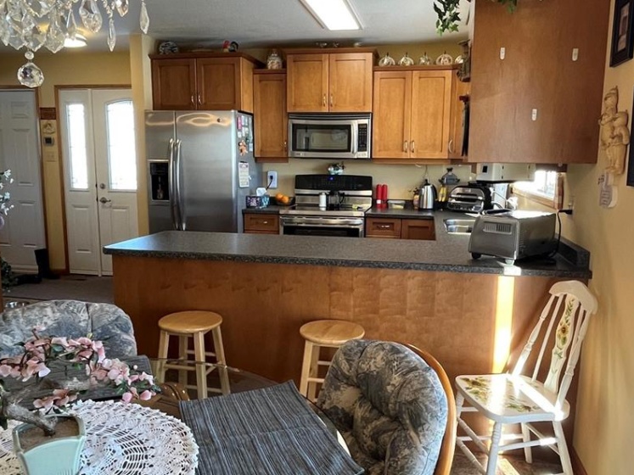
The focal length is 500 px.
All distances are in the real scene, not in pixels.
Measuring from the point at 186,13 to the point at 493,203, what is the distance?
300 cm

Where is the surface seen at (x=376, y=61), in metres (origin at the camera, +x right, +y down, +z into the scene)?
(0.57, -1.70, 4.85)

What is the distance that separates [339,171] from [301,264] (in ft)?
9.25

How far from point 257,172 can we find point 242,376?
11.6 ft

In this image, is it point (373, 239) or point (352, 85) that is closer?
point (373, 239)

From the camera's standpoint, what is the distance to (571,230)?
2.60m

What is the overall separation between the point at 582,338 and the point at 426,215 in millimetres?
2524

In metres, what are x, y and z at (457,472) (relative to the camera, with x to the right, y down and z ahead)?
(0.65, 1.07, 2.29)

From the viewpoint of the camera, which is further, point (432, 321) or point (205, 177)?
point (205, 177)

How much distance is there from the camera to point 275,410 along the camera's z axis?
1405 millimetres

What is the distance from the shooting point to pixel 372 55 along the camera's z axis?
464 cm

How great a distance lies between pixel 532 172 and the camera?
2.94 metres

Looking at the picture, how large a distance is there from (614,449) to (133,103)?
461cm

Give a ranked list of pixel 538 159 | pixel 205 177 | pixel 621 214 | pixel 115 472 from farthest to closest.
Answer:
pixel 205 177 → pixel 538 159 → pixel 621 214 → pixel 115 472

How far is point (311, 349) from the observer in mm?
2278

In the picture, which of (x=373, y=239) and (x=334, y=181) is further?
(x=334, y=181)

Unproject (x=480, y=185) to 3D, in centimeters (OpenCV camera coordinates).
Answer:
(150, -48, 458)

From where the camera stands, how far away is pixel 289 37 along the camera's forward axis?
4.71 metres

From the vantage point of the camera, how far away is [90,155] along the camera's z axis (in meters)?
5.65

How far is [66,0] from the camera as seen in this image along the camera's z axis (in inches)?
83.2

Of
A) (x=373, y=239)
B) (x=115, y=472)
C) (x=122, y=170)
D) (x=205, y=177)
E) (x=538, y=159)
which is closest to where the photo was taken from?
(x=115, y=472)

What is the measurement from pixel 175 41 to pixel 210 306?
3.26m

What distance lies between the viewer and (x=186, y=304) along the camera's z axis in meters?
2.74
